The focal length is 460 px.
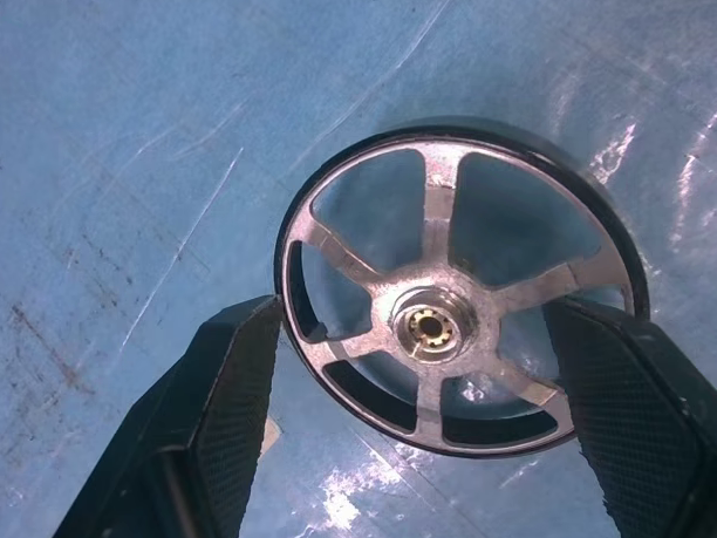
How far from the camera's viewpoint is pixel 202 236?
0.145 metres

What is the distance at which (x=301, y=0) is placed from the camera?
4.84 inches

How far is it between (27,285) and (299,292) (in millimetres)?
127

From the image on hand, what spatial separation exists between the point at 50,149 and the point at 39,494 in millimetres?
147

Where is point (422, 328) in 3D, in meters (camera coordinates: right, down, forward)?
(0.015, 0.014, 0.105)

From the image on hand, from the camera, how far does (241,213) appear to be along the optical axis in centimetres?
13.9

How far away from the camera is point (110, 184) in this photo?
15.6cm

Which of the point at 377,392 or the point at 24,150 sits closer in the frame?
the point at 377,392

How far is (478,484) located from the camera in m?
0.126

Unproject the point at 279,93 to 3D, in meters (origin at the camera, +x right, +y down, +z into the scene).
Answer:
(-0.022, -0.049, 0.129)

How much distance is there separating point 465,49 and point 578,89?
28 mm

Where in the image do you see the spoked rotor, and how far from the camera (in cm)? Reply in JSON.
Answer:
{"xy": [458, 288], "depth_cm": 10.1}

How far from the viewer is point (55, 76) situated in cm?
15.8

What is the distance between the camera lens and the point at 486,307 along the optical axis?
0.100 metres

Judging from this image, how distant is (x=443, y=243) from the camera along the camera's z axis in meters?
0.101

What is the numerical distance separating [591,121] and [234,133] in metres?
0.095

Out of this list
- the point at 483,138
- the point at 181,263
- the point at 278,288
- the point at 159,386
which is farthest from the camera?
the point at 181,263

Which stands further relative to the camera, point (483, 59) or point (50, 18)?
point (50, 18)
